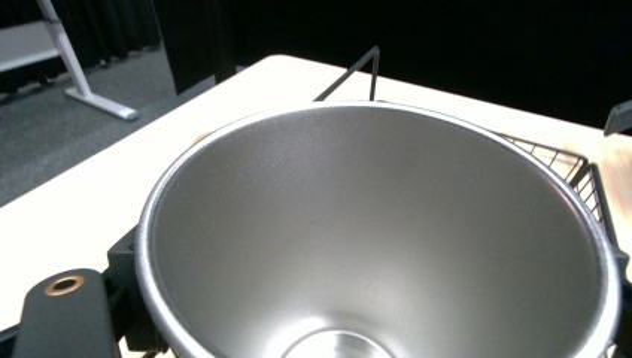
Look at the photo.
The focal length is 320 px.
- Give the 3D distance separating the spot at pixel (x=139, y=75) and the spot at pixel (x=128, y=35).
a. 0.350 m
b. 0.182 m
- a.
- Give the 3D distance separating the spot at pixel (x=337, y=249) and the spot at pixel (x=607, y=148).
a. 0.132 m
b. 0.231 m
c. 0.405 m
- c.
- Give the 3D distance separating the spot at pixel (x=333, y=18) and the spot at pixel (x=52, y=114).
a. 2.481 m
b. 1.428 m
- b.
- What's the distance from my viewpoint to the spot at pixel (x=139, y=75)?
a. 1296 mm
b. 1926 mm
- b.
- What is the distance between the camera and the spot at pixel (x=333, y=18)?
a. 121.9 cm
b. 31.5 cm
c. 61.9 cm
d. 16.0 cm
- a.
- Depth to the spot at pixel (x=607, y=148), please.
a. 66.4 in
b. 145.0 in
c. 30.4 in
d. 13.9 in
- d.
